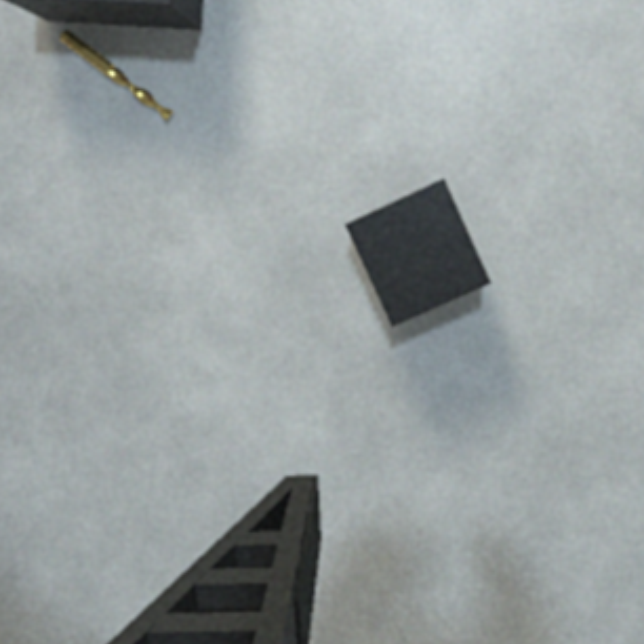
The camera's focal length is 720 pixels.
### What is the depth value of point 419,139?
413 mm.

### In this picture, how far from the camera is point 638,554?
434 mm.

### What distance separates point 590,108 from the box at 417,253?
135 mm.

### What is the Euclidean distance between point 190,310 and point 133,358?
48 mm.

